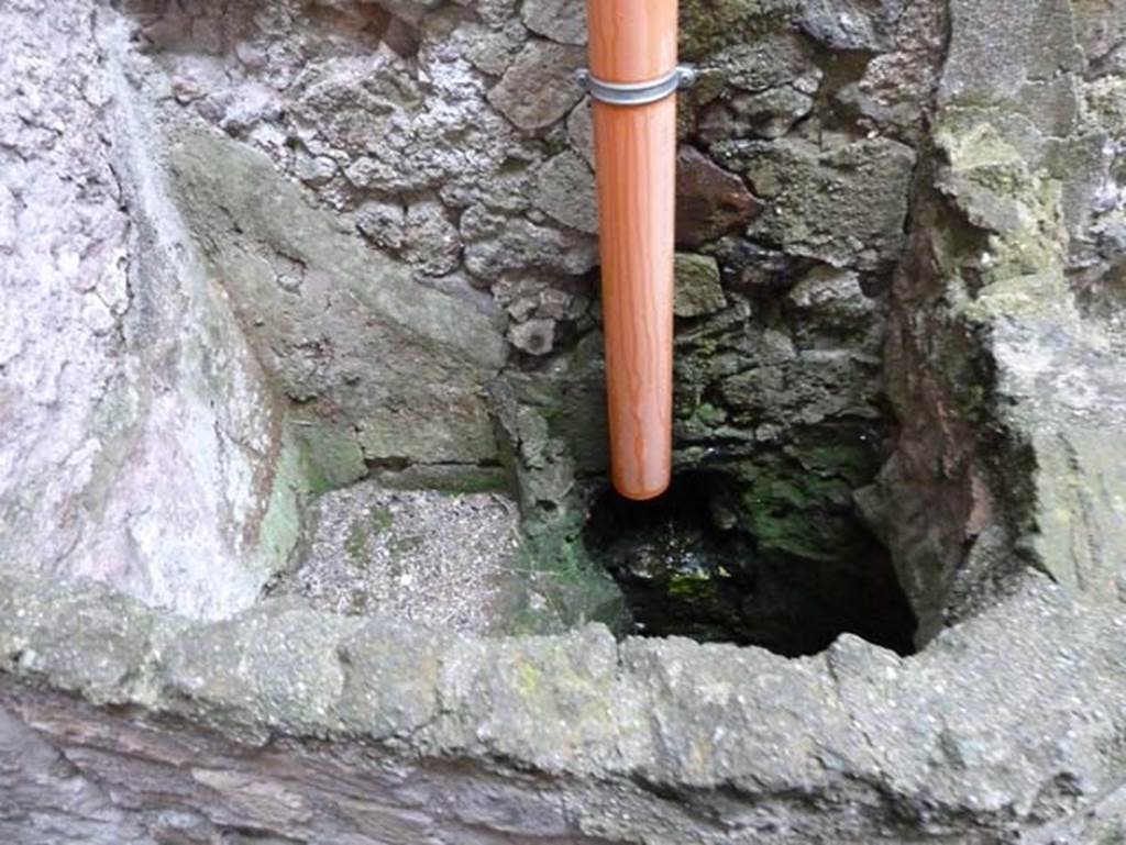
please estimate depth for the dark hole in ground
The depth of the dark hole in ground is 1.53 m.
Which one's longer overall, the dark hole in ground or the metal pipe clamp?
For the dark hole in ground versus the metal pipe clamp, the larger object is the dark hole in ground.
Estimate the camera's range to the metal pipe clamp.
The metal pipe clamp is at a depth of 1.06 m.
